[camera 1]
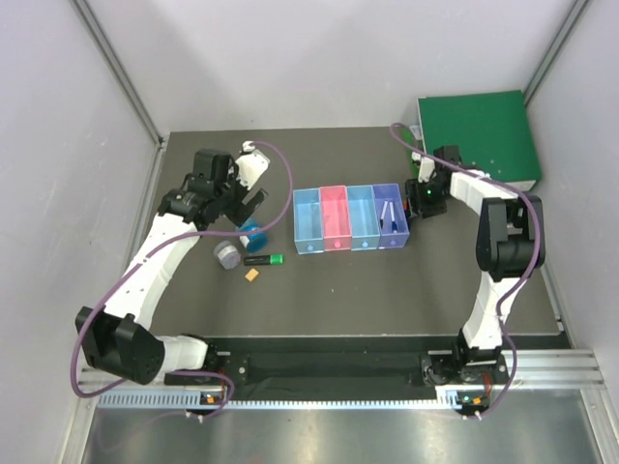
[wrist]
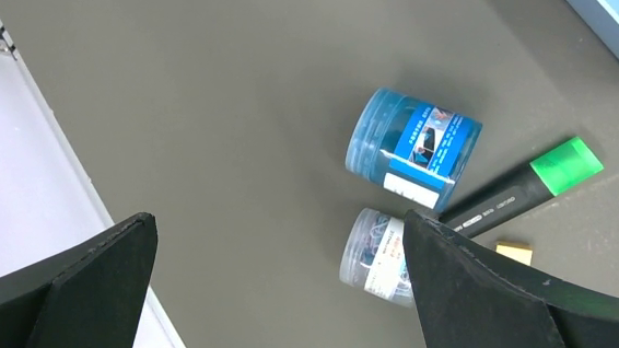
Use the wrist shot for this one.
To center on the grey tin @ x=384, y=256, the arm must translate right.
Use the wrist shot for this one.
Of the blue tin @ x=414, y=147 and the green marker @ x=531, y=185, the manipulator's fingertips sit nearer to the blue tin.
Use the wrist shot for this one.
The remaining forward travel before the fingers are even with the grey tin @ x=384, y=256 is 0.061 m.
